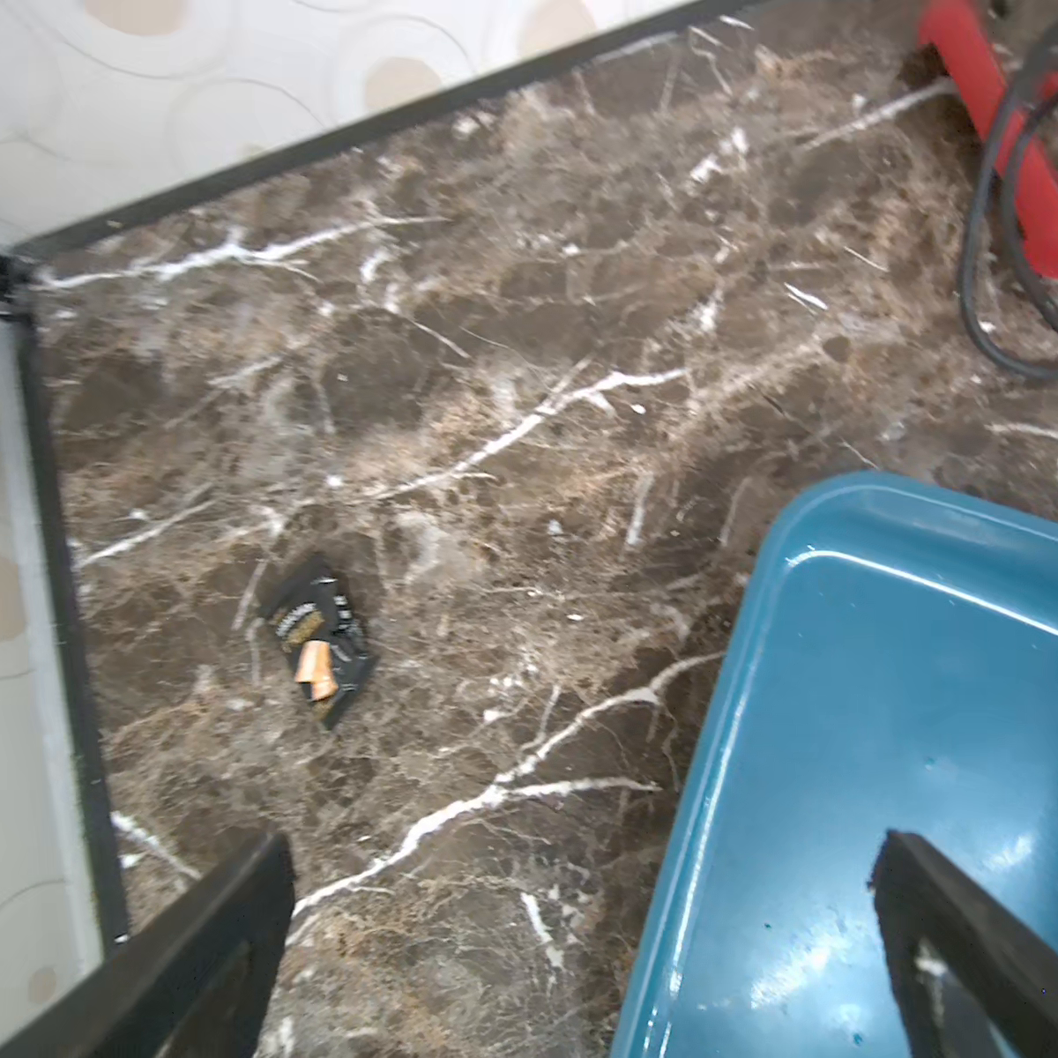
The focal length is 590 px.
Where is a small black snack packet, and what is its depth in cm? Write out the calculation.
Location: (307, 611)
Edges: (288, 577), (353, 698)
Size in the image = √((353 − 288)² + (698 − 577)²) = 137 px
True size ≈ 7.5 cm
Distance = focal length × true size / size in the image = 590 × 7.5 / 137 = 32.3 cm
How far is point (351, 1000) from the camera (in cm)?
31.7
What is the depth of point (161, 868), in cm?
33.4
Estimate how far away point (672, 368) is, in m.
0.354
